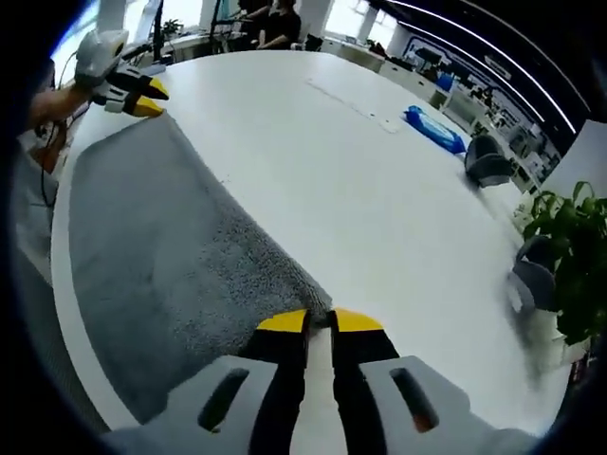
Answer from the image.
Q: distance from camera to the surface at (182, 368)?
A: That's 8.2 cm.
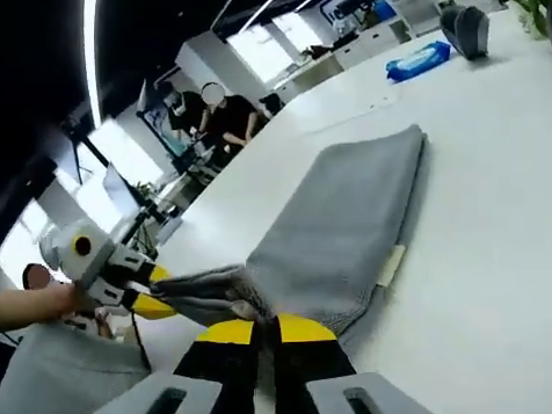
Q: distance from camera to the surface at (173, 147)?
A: That's 196.7 cm.
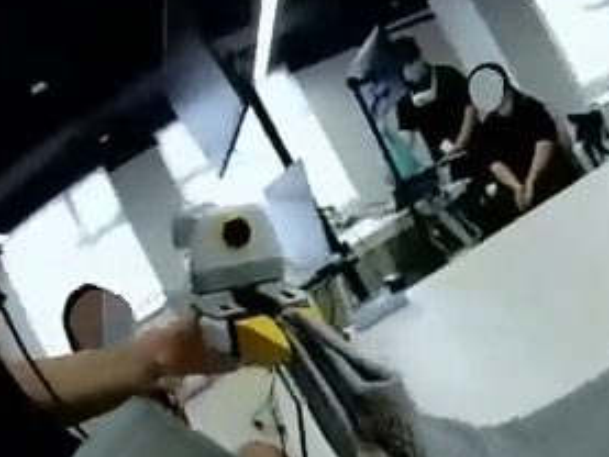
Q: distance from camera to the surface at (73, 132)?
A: That's 426.6 cm.
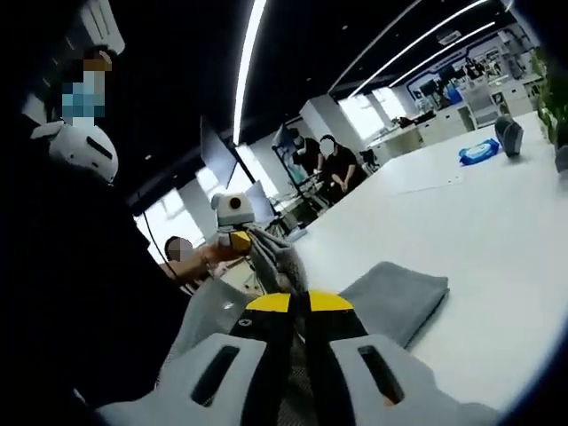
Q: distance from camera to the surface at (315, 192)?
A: That's 261.3 cm.
